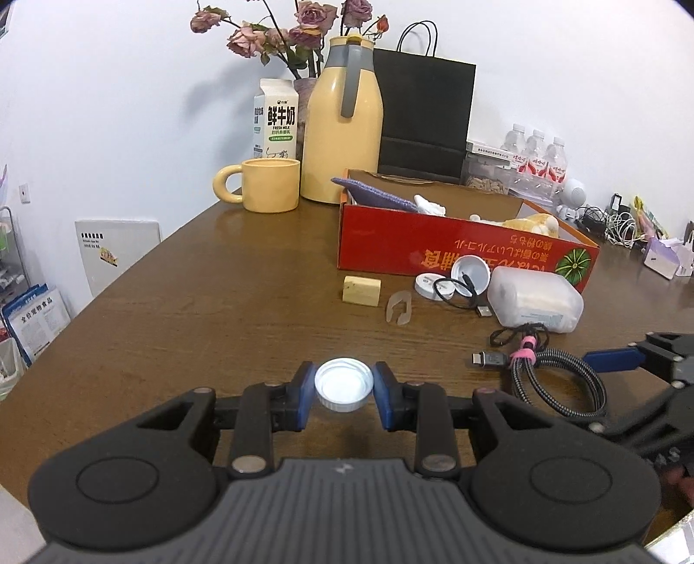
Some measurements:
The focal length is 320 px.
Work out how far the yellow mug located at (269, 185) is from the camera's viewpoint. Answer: Approx. 18.5 inches.
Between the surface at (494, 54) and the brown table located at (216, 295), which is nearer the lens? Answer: The brown table located at (216, 295).
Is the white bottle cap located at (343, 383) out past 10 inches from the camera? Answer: No.
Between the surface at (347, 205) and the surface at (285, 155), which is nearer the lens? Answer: The surface at (347, 205).
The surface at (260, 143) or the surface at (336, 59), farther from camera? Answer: The surface at (260, 143).
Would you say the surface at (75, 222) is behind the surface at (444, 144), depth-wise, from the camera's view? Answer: Yes.
